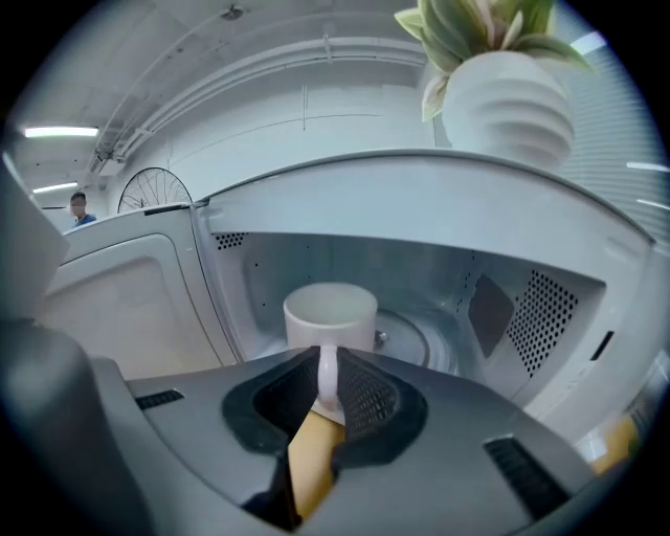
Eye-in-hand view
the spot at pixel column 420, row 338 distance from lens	22.5 cm
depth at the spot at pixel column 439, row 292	29.0 cm
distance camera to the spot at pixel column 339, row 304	14.2 cm
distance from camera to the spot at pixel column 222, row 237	14.0 cm
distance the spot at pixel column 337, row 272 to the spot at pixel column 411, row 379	34.4 cm
